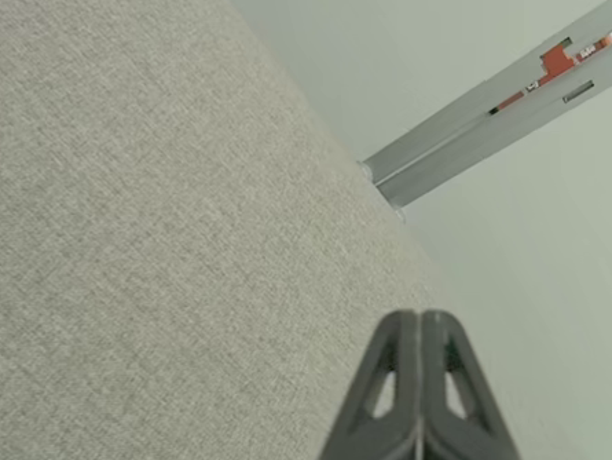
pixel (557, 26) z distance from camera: 27.0 inches
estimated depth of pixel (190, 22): 14.3 inches
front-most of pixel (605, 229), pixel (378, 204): pixel (378, 204)
